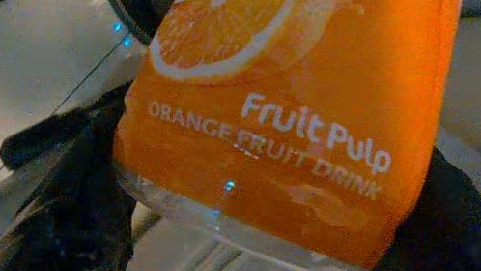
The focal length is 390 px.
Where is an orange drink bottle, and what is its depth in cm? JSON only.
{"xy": [277, 126], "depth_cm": 5.9}
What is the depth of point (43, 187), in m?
0.067
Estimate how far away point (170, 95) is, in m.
0.065
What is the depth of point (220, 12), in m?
0.068
